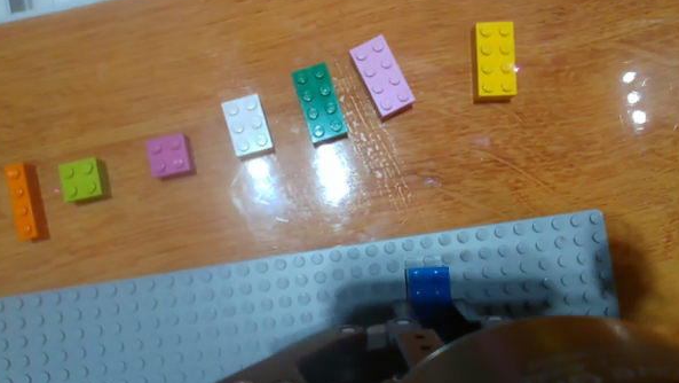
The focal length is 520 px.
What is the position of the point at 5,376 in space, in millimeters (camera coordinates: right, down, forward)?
(-140, 78, 218)

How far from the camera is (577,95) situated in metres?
0.231

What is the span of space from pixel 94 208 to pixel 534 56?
0.672 feet

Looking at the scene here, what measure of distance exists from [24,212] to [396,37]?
0.575 feet

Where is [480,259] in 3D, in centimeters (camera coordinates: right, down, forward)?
(6.1, 2.9, 22.3)

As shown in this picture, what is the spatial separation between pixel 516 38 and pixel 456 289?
11.5 centimetres

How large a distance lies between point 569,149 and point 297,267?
0.130m

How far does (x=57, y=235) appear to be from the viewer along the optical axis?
0.225 metres

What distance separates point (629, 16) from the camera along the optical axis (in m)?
0.234

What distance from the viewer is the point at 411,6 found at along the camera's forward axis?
9.22 inches

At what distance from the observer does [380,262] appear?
22.2 centimetres

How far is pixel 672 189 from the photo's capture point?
0.228 meters

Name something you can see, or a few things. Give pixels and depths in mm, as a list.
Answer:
- blue brick [428, 286]: 192 mm

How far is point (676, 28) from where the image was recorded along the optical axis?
0.767 feet

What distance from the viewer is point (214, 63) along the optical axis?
9.12 inches
